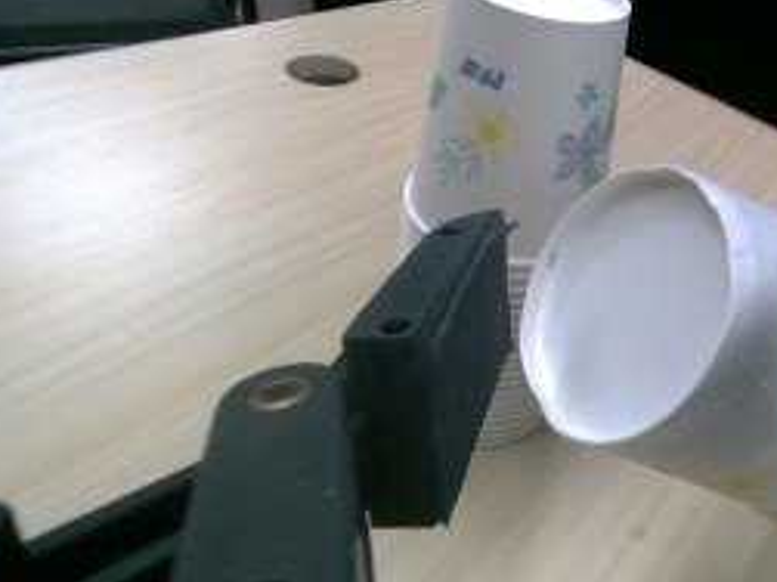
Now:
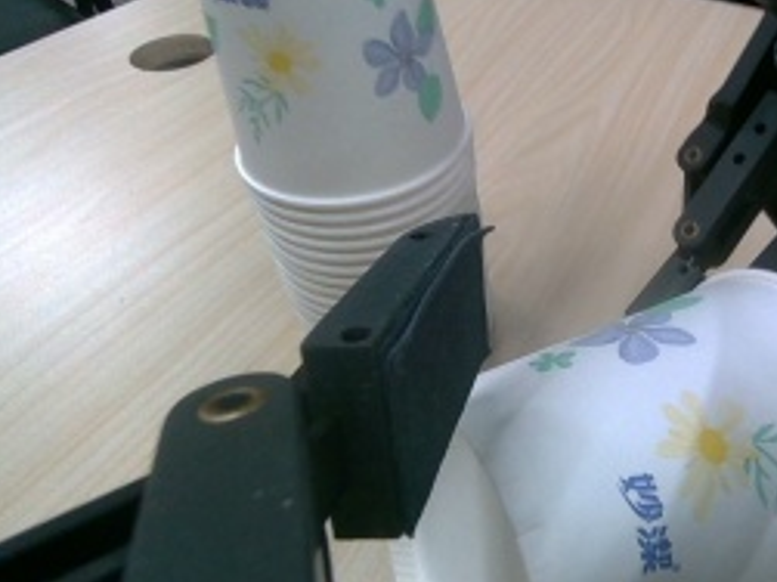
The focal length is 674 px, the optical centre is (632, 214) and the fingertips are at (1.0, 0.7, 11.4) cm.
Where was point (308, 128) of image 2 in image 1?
[488, 190]
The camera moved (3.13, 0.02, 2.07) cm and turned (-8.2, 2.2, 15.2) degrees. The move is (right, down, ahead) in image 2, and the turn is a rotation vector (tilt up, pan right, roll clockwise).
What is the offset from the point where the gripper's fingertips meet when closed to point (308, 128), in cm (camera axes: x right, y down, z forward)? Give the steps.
Same point in image 1: (488, 190)
Lens distortion: small
Without the rotation = (488, 190) rotated by (8.2, -2.2, -15.2) degrees = (445, 136)
Parallax in x = 445 - 308 = 137 px
Pixels from centre = 445 - 632 = -187 px
Depth = (focal length * move right - pixels from centre * move ahead) / parallax = (674 * 3.13 - (-187) * 2.07) / 137 = (2109.62 - (-387.09)) / 137 = 2496.71 / 137 = 18.2 cm
Right of the camera = (x - centre x) * depth / focal length = (308 - 632) * 18.2 / 674 = -8.7 cm
Down from the camera = (y - centre y) * depth / focal length = (128 - 214) * 18.2 / 674 = -2.3 cm
Offset = (right, down, depth) - fingertips = (-8.7, -2.3, 18.2) - (1.0, 0.7, 11.4) = (-9.7, -3.0, 6.8) cm
Would closing now pinch that exact spot? no
